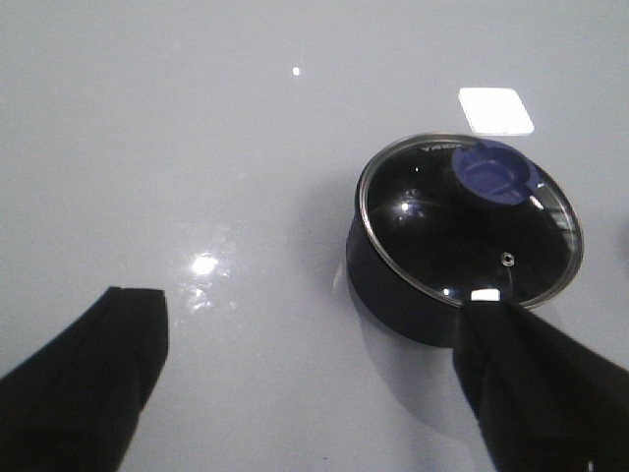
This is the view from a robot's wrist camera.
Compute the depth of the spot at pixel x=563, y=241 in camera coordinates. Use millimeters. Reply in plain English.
In camera coordinates, the spot at pixel x=563, y=241 has a depth of 359 millimeters.
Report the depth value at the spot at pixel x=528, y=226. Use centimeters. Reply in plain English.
Relative to the camera, the spot at pixel x=528, y=226 sits at a depth of 35.7 centimeters.
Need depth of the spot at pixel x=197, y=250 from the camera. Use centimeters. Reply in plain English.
The spot at pixel x=197, y=250 appears at a camera distance of 41.9 centimeters.
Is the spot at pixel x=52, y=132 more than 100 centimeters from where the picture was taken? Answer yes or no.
no
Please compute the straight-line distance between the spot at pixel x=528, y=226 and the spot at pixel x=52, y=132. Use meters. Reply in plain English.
The spot at pixel x=52, y=132 lies at a distance from the spot at pixel x=528, y=226 of about 0.434 meters.
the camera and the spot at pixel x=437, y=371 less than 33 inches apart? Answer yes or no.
yes
